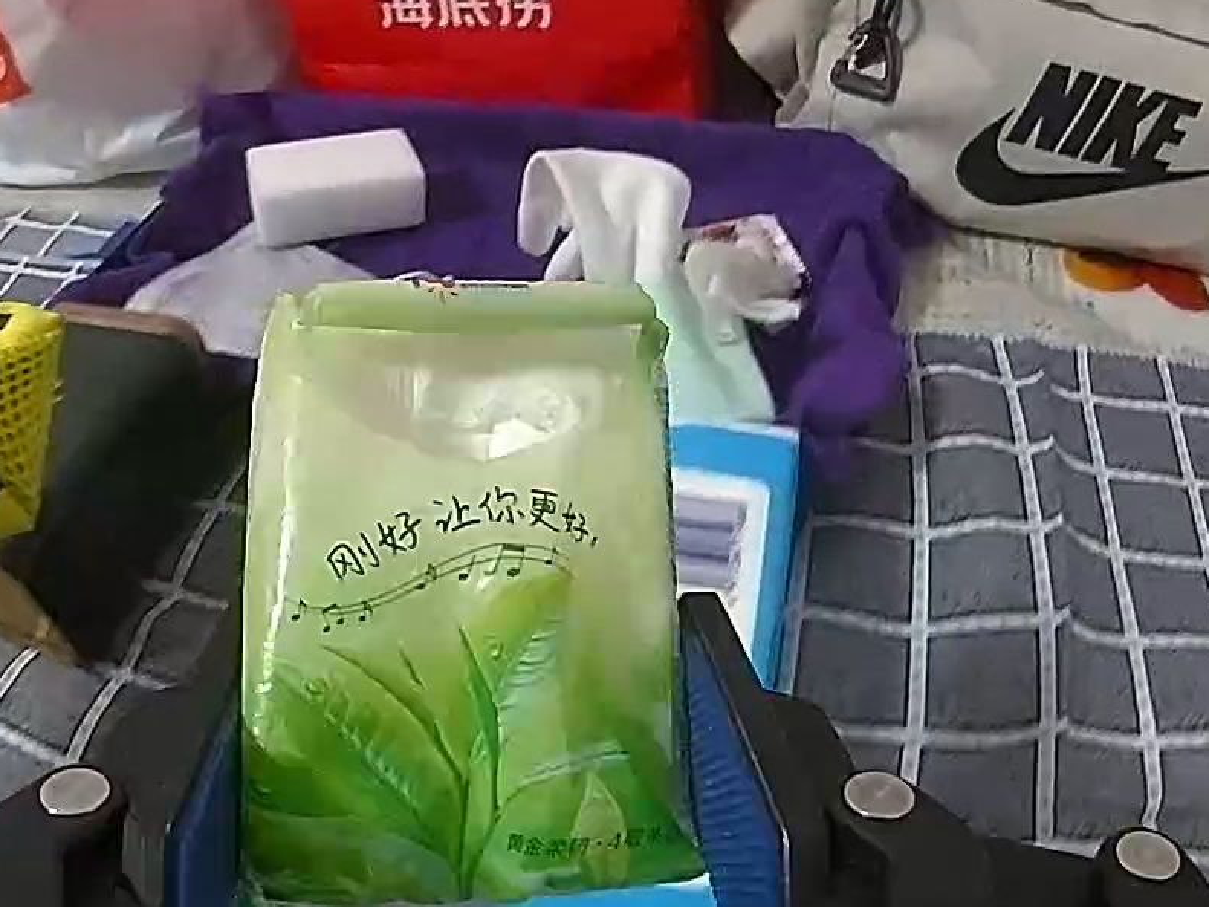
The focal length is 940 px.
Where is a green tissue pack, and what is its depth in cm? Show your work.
Location: (462, 659)
Endpoints: (247, 599), (673, 582)
Apparent size = √((673 - 247)² + (599 - 582)²) = 426 px
Real size ≈ 4.7 cm
Distance = focal length · real size / apparent size = 940 · 4.7 / 426 = 10.4 cm
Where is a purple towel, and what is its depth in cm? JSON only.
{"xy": [836, 198], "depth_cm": 38.4}
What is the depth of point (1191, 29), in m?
0.311
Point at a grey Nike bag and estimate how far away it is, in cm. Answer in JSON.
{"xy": [1099, 60], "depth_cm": 33.0}
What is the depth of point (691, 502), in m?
0.248
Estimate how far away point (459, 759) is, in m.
0.091
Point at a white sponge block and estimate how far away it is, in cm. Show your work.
Location: (352, 184)
Endpoints: (251, 200), (423, 172)
Apparent size = √((423 - 251)² + (200 - 172)²) = 174 px
Real size ≈ 8.1 cm
Distance = focal length · real size / apparent size = 940 · 8.1 / 174 = 43.8 cm
